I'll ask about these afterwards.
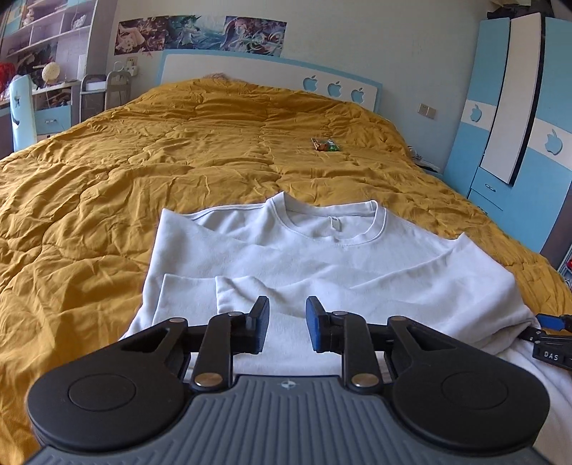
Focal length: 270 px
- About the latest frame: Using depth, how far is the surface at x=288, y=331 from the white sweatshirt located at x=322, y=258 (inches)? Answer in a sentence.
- The white sweatshirt located at x=322, y=258 lies at a distance from the surface at x=288, y=331 of about 5.1 inches.
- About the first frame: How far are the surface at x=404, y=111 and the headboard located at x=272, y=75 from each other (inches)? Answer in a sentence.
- A straight line from the surface at x=404, y=111 to the headboard located at x=272, y=75 would be 39.3 inches long.
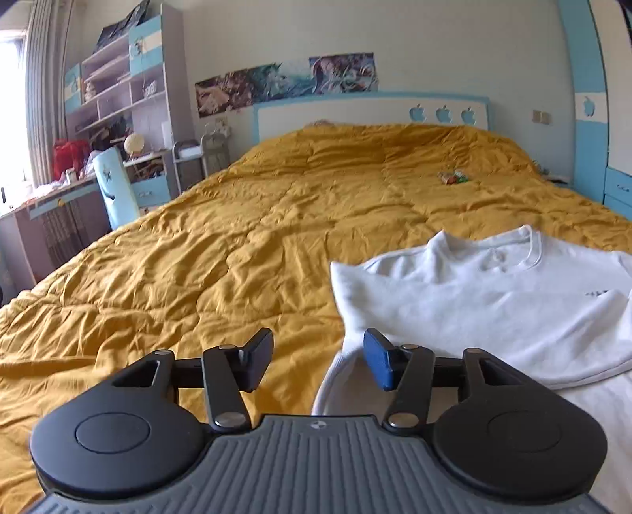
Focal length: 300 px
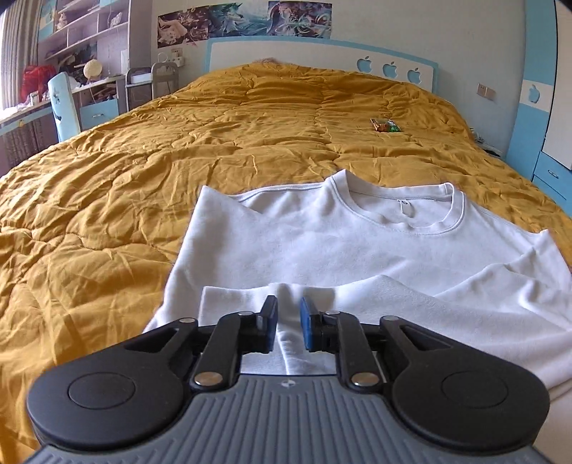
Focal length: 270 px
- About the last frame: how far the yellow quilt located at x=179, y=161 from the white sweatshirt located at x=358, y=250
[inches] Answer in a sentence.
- The real-world distance between the yellow quilt located at x=179, y=161 and the white sweatshirt located at x=358, y=250 is approximately 12.5 inches.
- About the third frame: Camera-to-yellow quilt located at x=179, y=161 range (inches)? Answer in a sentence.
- Along the camera's viewing axis, the yellow quilt located at x=179, y=161 is 15.6 inches out.
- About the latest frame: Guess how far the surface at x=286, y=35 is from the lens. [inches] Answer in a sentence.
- Looking through the camera, the surface at x=286, y=35 is about 53.4 inches away.
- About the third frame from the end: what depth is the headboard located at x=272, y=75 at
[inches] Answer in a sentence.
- The headboard located at x=272, y=75 has a depth from the camera of 59.4 inches.
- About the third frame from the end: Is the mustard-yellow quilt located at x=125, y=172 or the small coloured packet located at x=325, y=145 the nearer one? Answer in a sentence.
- Of the mustard-yellow quilt located at x=125, y=172 and the small coloured packet located at x=325, y=145, the shallower in depth is the mustard-yellow quilt.
